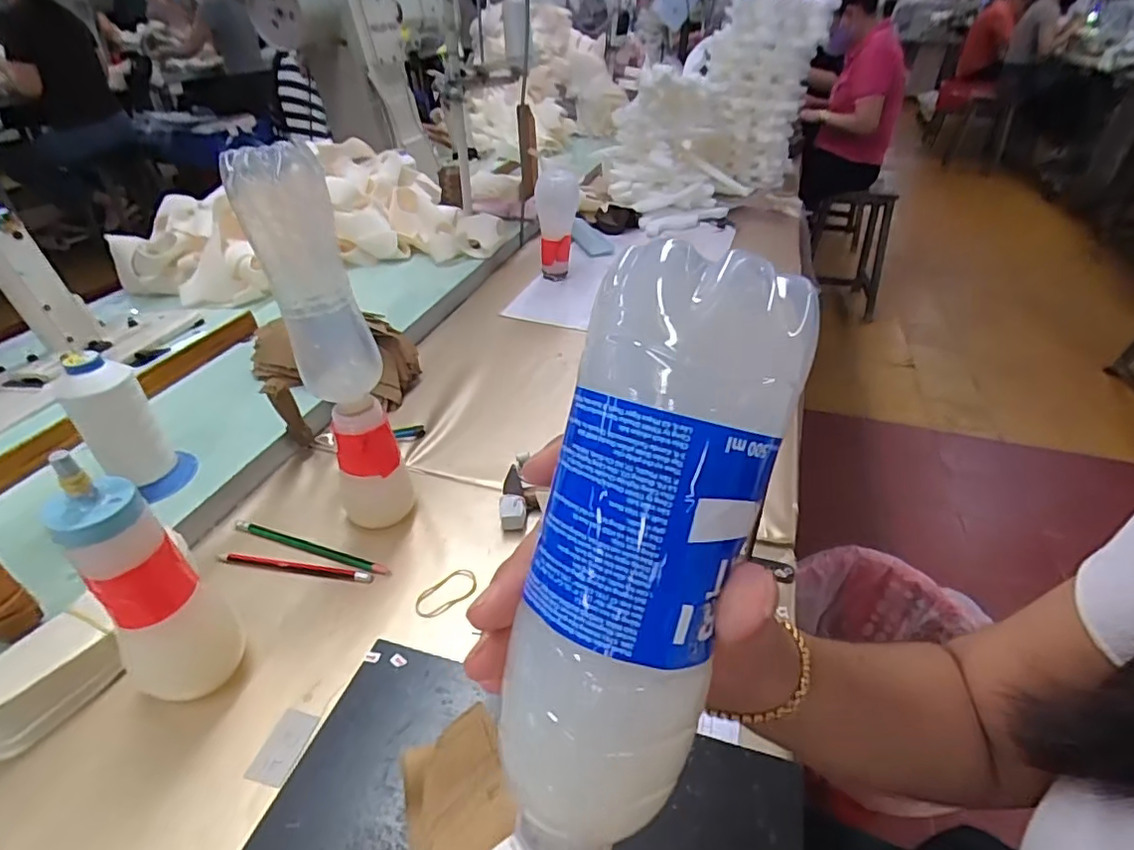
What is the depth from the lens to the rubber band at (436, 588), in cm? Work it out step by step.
Opposite edges: (416, 614), (475, 575)
True size parallel to the image plane ~ 6.0 cm
Size in pixels = sqrt((475 - 416)**2 + (614 - 575)**2) = 71 px
Focal length ~ 580 px
Depth = focal length * true size / size in pixels = 580 * 6.0 / 71 = 49.0 cm
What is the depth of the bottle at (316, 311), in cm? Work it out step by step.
Opposite edges: (263, 145), (390, 526)
True size parallel to the image plane ~ 32.9 cm
Size in pixels = sqrt((390 - 263)**2 + (526 - 145)**2) = 402 px
Depth = focal length * true size / size in pixels = 580 * 32.9 / 402 = 47.5 cm
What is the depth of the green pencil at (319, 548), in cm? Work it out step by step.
Opposite edges: (236, 523), (389, 572)
True size parallel to the image plane ~ 14.7 cm
Size in pixels = sqrt((389 - 236)**2 + (572 - 523)**2) = 161 px
Depth = focal length * true size / size in pixels = 580 * 14.7 / 161 = 53.0 cm
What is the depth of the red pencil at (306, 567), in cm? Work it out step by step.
Opposite edges: (219, 557), (374, 578)
True size parallel to the image plane ~ 13.8 cm
Size in pixels = sqrt((374 - 219)**2 + (578 - 557)**2) = 156 px
Depth = focal length * true size / size in pixels = 580 * 13.8 / 156 = 51.3 cm
